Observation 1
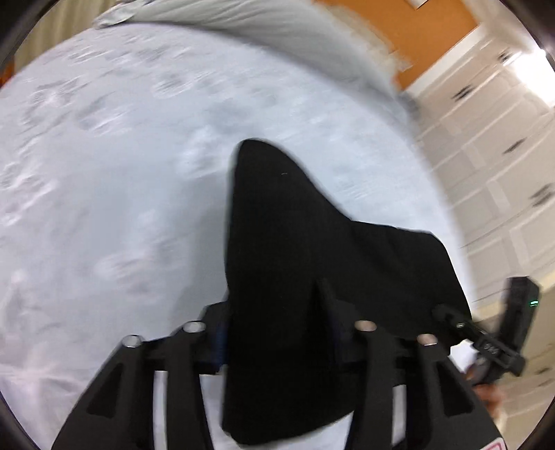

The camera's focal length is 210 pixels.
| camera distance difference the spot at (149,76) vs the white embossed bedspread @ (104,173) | 0.08 metres |
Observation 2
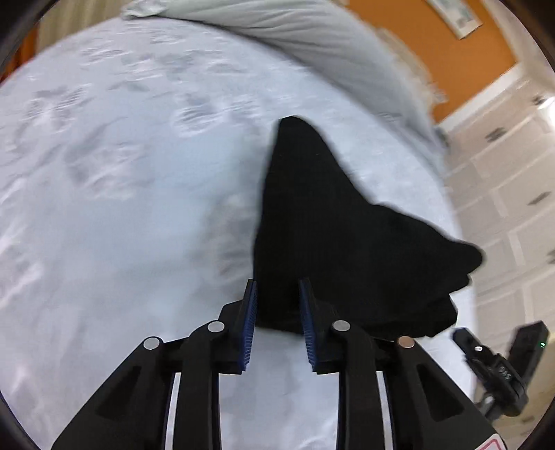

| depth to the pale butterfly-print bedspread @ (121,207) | 0.14 metres |
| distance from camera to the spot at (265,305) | 0.15 metres |
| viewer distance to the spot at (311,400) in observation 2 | 0.16 metres |
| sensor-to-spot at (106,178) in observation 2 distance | 0.14 metres |
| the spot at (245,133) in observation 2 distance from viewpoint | 0.25 metres |
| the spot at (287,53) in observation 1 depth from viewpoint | 0.61 metres |
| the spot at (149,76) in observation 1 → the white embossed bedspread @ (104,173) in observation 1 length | 0.23 metres |
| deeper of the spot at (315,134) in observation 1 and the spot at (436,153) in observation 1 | the spot at (436,153) in observation 1 |
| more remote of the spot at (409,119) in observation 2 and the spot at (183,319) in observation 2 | the spot at (409,119) in observation 2 |
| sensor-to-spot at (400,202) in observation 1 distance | 0.45 metres |
